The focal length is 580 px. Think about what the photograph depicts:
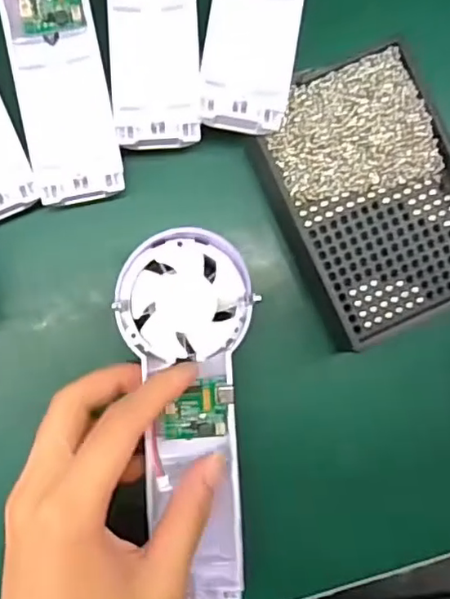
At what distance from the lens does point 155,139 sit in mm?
279

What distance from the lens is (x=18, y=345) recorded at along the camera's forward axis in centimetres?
28.7

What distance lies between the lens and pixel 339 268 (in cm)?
30.3

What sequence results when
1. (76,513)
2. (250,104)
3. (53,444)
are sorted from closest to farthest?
(76,513) → (53,444) → (250,104)

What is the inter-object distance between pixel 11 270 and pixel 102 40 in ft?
0.41

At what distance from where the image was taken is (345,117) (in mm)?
297

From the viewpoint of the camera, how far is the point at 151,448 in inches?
10.35

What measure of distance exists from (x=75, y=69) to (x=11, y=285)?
0.377 feet

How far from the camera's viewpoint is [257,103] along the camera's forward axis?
0.902 feet

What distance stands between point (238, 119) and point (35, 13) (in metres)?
0.11

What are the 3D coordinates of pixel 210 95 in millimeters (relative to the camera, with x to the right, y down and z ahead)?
(-8, -96, 273)

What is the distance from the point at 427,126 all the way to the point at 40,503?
254 mm

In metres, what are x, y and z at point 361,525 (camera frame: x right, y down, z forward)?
(0.075, 0.129, 0.343)

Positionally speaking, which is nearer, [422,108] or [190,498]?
[190,498]

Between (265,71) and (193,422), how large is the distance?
6.65 inches

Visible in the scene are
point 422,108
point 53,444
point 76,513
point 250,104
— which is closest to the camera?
point 76,513

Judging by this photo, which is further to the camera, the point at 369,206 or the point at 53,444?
the point at 369,206

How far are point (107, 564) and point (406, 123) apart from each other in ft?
0.81

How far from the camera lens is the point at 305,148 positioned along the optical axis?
294 millimetres

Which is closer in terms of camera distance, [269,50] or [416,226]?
[269,50]

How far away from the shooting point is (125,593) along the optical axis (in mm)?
221

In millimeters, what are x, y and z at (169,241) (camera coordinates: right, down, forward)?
(-28, -28, 272)

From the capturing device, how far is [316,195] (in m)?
0.30
